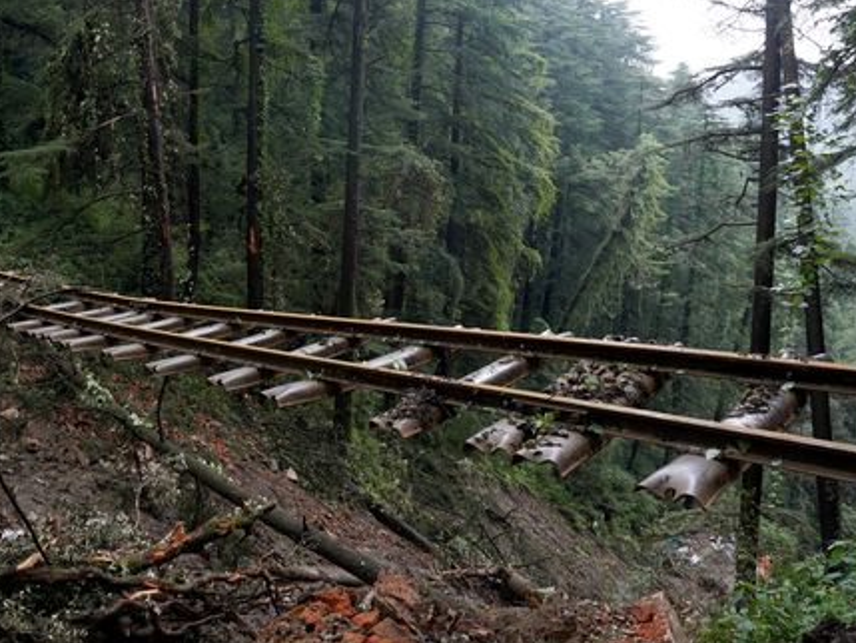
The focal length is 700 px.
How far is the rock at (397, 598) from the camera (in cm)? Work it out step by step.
Endpoints: (377, 580), (420, 628)
Real span ≈ 35.0 cm
Apparent span = √((420 - 377)² + (628 - 580)²) = 64 px
Depth = focal length · real span / apparent span = 700 · 35.0 / 64 = 382.8 cm
